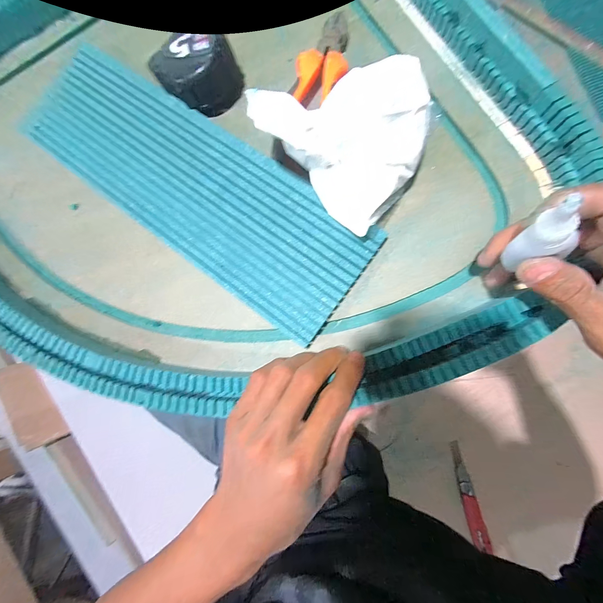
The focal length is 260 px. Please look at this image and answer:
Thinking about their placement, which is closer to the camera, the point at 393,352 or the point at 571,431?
the point at 393,352

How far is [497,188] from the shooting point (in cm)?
24.1

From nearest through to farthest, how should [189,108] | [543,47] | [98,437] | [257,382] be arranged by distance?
[257,382] < [189,108] < [543,47] < [98,437]

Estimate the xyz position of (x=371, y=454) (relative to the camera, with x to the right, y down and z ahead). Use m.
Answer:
(0.111, 0.241, 0.417)

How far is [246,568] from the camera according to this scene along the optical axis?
17.8cm

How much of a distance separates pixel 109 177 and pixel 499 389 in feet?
2.39

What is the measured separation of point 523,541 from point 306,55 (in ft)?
2.77

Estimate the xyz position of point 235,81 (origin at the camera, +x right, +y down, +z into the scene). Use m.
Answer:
(-0.066, -0.222, 0.267)

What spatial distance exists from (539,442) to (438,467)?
0.20m

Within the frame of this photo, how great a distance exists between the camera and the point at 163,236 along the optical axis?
0.26 metres

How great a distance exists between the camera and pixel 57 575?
1.32 m

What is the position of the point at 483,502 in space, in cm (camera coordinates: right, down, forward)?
(35.9, 39.6, 52.1)

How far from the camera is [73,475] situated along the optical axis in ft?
3.54

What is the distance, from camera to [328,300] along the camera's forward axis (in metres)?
0.23

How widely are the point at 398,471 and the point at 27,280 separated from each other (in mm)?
673

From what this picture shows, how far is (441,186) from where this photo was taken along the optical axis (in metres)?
0.25

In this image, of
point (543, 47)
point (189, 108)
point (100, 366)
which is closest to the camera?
point (100, 366)

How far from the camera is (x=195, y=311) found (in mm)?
264

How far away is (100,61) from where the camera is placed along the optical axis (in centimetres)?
28.8

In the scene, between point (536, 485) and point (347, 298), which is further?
point (536, 485)

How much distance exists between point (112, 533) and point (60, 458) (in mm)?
358

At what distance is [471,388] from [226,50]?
66.3 centimetres

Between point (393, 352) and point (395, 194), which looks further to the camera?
point (395, 194)
